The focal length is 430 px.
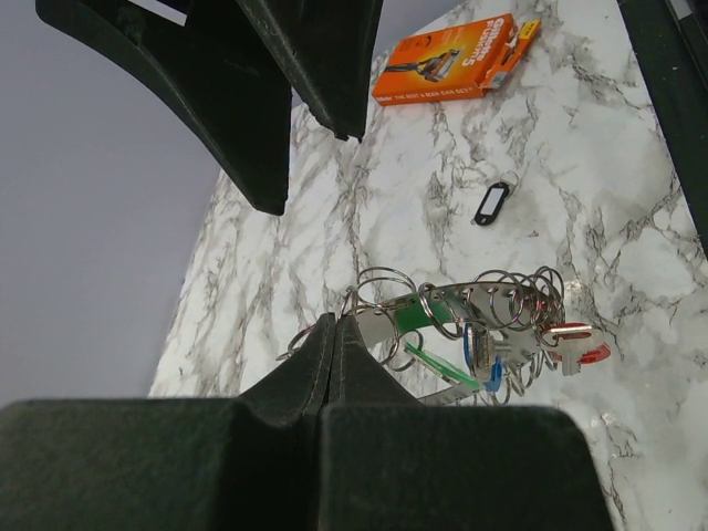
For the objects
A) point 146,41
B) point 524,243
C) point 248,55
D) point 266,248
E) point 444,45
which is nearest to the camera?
point 146,41

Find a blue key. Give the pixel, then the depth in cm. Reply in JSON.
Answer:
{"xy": [496, 376], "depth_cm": 18.2}

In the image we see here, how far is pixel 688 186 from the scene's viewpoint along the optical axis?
316 mm

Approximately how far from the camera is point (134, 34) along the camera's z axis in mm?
163

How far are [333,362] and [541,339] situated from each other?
4.53 inches

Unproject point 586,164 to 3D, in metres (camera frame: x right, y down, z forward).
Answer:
(0.200, -0.093, 0.374)

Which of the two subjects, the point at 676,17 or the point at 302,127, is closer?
the point at 676,17

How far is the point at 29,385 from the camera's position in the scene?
21.97 inches

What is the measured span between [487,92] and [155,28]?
0.41 meters

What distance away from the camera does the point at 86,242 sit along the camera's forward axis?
2.157 ft

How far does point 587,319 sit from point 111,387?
63.8 centimetres

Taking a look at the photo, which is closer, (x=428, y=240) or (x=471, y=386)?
(x=471, y=386)

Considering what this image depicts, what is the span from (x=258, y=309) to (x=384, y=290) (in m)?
0.21

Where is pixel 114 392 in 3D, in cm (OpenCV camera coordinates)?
(-36.1, 18.1, 63.9)

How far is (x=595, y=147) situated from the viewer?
14.74 inches

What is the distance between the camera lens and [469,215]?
430 mm

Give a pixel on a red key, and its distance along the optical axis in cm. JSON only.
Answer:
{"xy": [575, 349], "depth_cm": 19.1}

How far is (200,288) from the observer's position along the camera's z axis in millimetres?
714

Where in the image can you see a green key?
(440, 365)

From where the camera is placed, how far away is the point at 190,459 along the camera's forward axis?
3.1cm

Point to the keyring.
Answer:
(448, 299)
